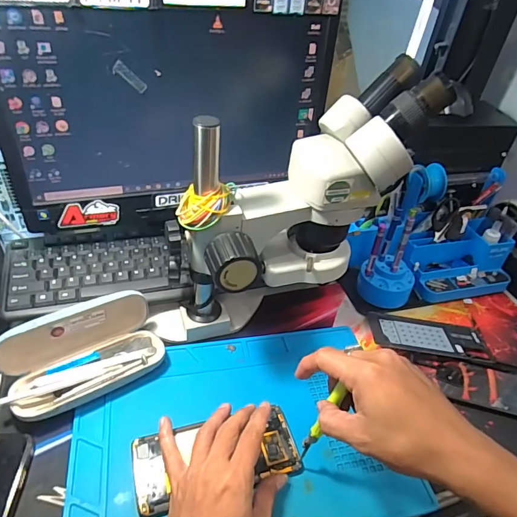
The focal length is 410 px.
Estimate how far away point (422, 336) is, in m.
0.55
